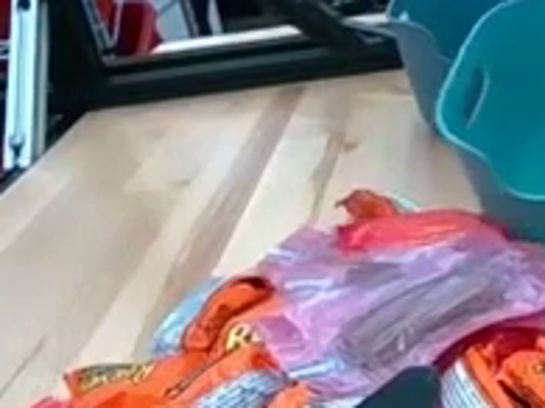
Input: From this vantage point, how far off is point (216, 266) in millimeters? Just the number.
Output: 493
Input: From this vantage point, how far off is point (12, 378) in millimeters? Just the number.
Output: 442
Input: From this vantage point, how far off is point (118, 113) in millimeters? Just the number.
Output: 787
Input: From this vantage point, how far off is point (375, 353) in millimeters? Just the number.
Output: 318
